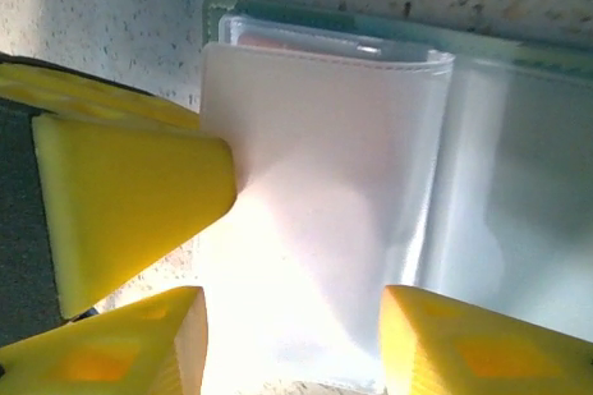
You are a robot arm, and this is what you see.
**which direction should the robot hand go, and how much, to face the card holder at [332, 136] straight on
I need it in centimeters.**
right: 0.9; up: 2.3

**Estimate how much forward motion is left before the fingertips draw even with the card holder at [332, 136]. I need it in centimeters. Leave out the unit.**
2.7

